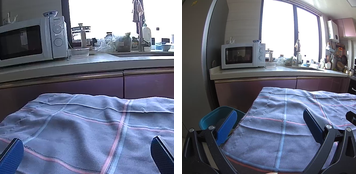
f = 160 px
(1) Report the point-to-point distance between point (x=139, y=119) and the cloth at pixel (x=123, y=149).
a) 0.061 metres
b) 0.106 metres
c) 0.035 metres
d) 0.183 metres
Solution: b)
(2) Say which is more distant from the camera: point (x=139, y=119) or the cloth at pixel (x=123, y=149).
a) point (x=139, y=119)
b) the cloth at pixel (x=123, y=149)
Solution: a)
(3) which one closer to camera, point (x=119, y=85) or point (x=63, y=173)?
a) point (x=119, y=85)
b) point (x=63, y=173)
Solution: b)
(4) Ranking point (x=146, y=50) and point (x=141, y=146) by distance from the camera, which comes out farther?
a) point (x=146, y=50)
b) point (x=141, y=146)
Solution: a)
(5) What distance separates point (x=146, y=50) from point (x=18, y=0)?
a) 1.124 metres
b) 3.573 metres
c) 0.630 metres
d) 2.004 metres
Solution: a)
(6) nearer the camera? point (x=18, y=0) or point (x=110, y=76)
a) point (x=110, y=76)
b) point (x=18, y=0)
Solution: a)
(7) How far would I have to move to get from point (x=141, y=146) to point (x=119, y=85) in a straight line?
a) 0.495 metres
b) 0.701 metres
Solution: a)
